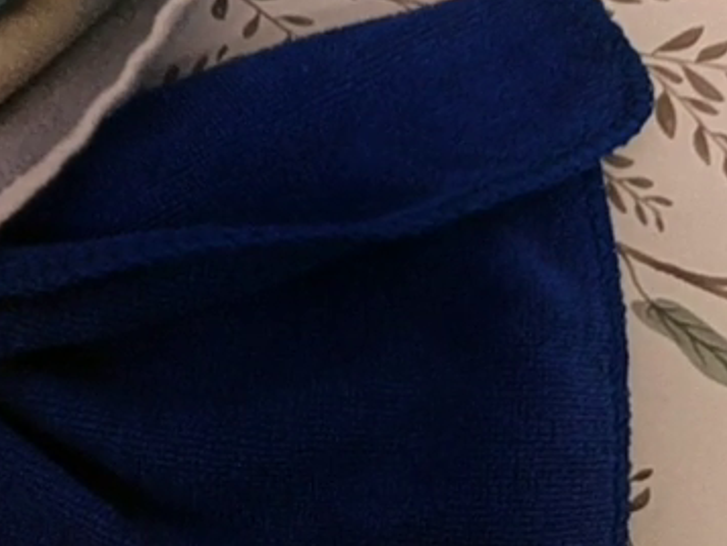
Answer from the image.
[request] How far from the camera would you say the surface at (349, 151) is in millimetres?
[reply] Approximately 117 millimetres.
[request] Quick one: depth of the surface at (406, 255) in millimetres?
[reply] About 113 millimetres from the camera.
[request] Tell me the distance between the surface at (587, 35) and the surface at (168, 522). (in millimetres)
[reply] roughly 114 millimetres
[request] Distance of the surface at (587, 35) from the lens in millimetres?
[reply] Somewhere near 123 millimetres.
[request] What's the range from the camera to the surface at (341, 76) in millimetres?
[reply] Maybe 120 millimetres.
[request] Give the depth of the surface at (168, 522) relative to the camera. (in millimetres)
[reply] Around 103 millimetres.
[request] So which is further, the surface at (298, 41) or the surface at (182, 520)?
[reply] It would be the surface at (298, 41).
